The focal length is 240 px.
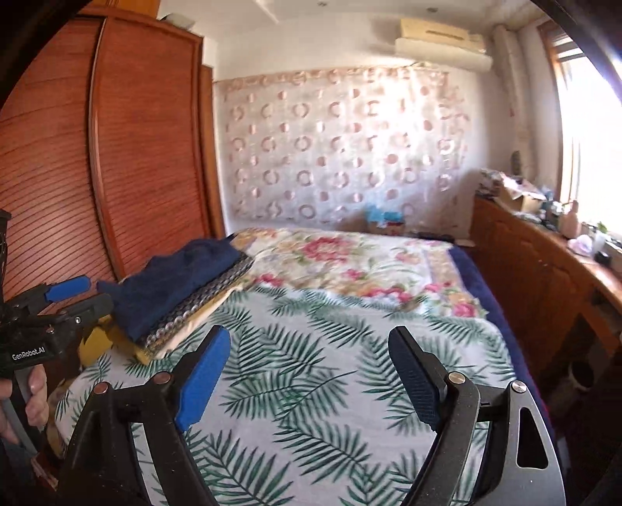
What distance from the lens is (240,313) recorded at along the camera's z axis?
41.7 centimetres

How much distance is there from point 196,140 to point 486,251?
6.809ft

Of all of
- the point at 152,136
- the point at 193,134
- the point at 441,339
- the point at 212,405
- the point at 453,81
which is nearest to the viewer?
the point at 212,405

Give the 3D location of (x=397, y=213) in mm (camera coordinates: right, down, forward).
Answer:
(706, -420, 1839)

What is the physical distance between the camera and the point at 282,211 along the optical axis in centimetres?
211.0

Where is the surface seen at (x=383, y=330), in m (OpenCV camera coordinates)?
(0.116, 0.103, 0.364)

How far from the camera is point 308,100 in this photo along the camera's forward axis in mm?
1625

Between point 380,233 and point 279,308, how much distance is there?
149.5 cm

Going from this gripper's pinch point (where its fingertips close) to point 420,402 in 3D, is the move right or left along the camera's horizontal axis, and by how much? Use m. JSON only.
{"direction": "right", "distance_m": 0.041}

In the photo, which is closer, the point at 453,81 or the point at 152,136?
the point at 152,136

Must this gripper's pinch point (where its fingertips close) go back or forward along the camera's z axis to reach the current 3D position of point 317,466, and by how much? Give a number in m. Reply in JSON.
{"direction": "forward", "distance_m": 0.055}

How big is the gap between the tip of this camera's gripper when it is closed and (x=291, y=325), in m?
0.265

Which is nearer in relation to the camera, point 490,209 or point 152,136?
point 152,136

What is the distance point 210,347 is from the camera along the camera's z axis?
9.6 centimetres

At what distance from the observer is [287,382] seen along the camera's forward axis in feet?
0.943

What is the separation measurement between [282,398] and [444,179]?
1.967 m

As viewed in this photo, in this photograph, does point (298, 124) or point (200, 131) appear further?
point (298, 124)

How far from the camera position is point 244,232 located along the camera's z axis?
141.2 cm

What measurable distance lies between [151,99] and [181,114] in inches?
9.05

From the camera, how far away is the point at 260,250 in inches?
49.16

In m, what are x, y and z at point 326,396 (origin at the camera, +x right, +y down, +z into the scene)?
(0.020, 0.160, 0.266)

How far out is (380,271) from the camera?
1.043 m

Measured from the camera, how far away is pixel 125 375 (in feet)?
0.888

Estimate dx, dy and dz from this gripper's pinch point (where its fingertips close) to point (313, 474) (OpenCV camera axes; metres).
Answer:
(0.003, 0.173, 0.047)

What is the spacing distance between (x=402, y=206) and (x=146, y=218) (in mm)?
1776

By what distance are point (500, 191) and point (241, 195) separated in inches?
85.28

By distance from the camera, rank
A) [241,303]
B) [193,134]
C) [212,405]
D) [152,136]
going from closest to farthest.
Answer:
[212,405] → [241,303] → [152,136] → [193,134]
